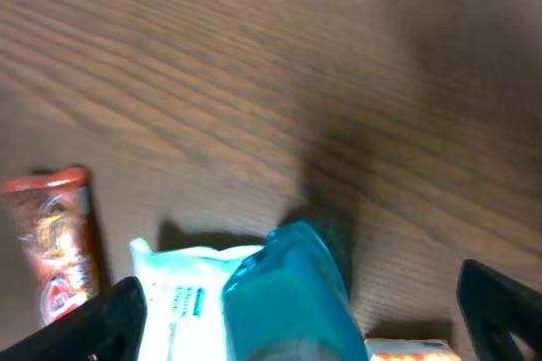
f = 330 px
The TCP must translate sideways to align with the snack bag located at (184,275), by 0.065 m left.
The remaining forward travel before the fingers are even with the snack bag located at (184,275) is 0.081 m.
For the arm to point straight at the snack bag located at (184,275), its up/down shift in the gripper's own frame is 0.063 m down.
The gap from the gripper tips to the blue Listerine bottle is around 0.010 m.
